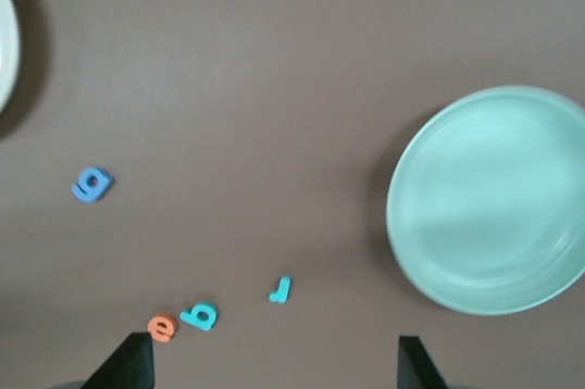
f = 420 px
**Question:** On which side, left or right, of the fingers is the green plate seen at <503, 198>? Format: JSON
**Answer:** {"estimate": "right"}

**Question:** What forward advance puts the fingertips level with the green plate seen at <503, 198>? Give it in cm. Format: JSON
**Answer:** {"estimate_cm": 21.8}

